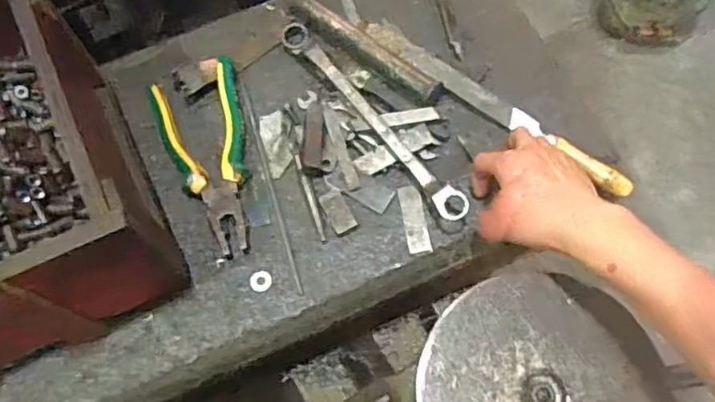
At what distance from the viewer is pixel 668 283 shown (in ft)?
1.34

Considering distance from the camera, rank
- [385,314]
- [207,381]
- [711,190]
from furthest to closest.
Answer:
[711,190]
[385,314]
[207,381]

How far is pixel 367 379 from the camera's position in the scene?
2.109 ft

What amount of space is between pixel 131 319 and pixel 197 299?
58 mm

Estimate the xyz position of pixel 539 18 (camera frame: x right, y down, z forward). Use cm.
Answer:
(46.2, -46.2, 158.9)

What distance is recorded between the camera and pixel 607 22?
1537mm

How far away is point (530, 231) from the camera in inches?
18.12

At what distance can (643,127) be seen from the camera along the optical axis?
4.863 feet

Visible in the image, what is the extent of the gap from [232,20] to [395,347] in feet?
1.22

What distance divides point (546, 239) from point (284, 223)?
0.759ft

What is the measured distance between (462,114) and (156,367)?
1.139 ft

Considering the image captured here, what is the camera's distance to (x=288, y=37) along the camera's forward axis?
625 mm

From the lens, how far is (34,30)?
0.46 meters

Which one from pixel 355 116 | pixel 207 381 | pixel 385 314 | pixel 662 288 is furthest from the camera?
pixel 385 314

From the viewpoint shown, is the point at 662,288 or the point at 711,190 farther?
the point at 711,190

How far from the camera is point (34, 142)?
50.2cm

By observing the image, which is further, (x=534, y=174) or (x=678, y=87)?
(x=678, y=87)

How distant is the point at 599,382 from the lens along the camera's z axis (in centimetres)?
47.6

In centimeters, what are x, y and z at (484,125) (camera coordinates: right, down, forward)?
(11.6, -6.9, 57.4)

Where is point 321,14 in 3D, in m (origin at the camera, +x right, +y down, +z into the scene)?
(-0.035, -0.181, 0.609)

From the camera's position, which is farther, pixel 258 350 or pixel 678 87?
pixel 678 87

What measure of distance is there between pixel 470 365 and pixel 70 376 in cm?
32.6

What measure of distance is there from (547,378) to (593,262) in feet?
0.35
